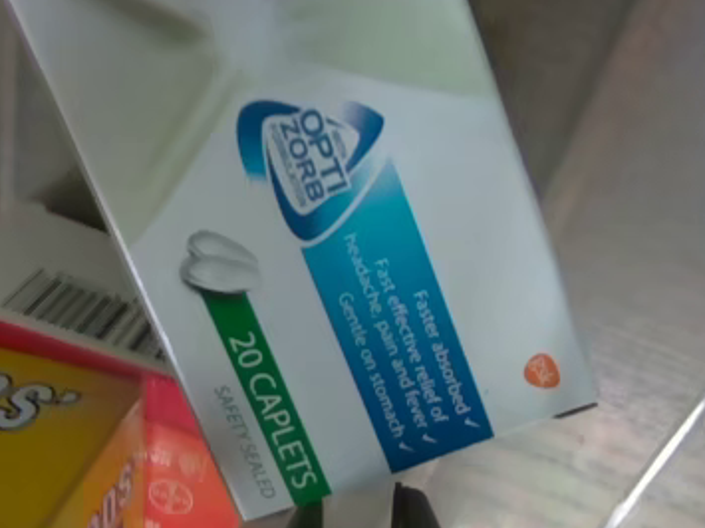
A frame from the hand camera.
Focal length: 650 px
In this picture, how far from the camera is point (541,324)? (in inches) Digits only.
3.2
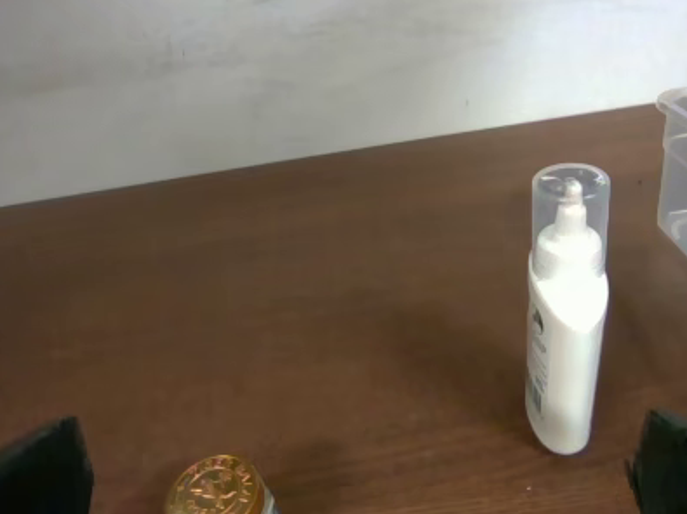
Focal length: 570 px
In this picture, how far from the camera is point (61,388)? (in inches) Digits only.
14.8
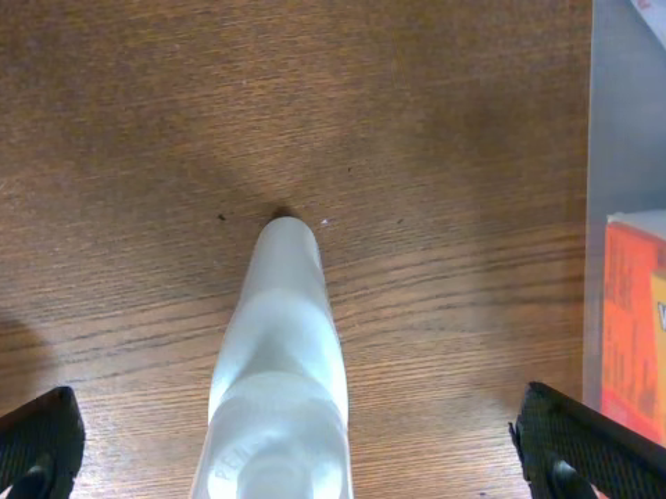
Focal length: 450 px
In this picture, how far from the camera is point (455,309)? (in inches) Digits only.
8.0
